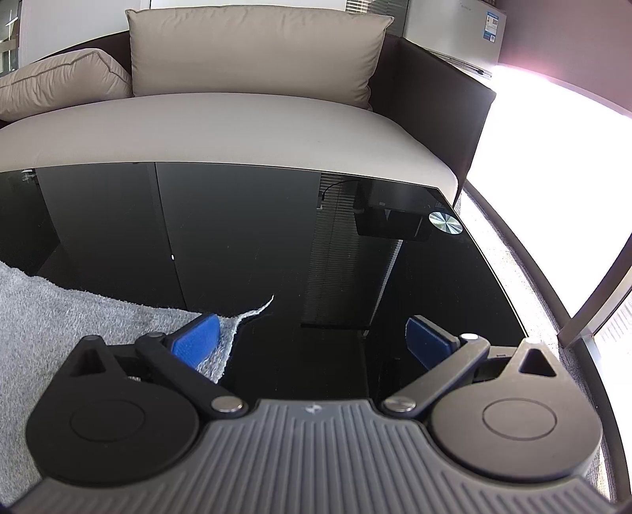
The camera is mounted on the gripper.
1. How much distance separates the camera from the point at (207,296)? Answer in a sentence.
Its depth is about 17.5 centimetres.
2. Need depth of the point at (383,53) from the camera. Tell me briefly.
Somewhere near 88.2 centimetres.
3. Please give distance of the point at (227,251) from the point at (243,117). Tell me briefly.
Best guess: 48.8 centimetres.
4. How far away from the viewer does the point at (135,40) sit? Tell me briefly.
71.3 centimetres from the camera.
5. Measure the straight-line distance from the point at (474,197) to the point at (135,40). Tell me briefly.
Close to 177.0 centimetres.
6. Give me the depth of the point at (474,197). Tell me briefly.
143.5 centimetres, roughly.
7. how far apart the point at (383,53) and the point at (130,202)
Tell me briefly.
Best guess: 102.8 centimetres.
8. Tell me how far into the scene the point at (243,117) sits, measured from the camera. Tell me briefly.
58.7 centimetres.
